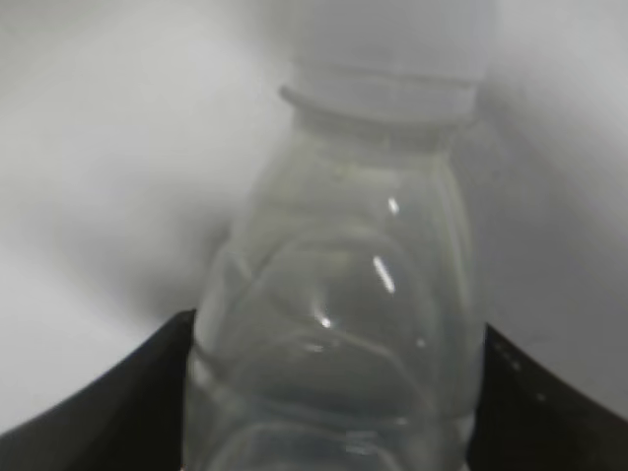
How far into the scene is pixel <131, 196>, counting from the camera?
[A] 53 mm [B] 80 mm [C] 35 mm [D] 121 mm
Answer:
D
What's the camera's distance to pixel <19, 89>?
[A] 112 mm [B] 27 mm [C] 69 mm [D] 43 mm
Answer:
A
70 mm — is pixel <203, 320> closer than that to the camera?
[A] Yes [B] No
Answer:
B
